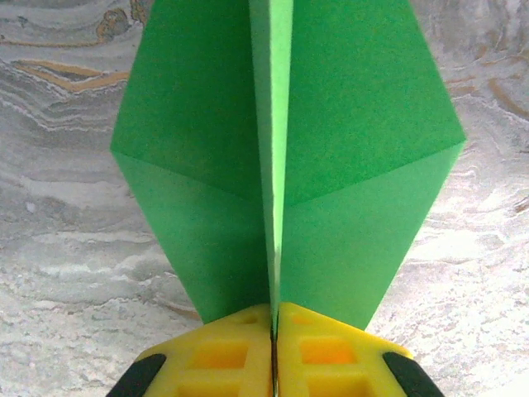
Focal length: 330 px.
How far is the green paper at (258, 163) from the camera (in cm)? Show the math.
True span ≈ 7.7 cm
Endpoints: (118, 163), (452, 163)
Apparent span = 452 - 118 = 334 px
Distance = focal length × true span / apparent span = 330 × 7.7 / 334 = 7.6 cm
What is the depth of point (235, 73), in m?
0.071
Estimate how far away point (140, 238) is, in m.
0.100
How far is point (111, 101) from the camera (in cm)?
9.2
